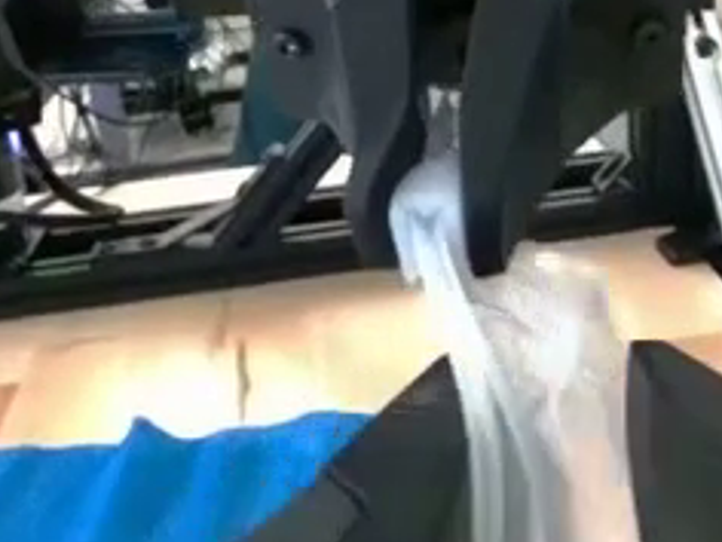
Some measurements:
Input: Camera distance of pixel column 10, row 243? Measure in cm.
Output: It's about 51.3 cm away.
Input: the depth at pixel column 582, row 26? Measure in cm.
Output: Depth: 13.5 cm.
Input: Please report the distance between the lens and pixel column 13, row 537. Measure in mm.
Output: Somewhere near 352 mm.
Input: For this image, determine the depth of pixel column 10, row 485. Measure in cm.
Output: It's 38.0 cm away.
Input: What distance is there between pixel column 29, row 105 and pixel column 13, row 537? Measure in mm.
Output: Roughly 232 mm.
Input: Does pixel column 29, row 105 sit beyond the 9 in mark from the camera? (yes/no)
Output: Yes
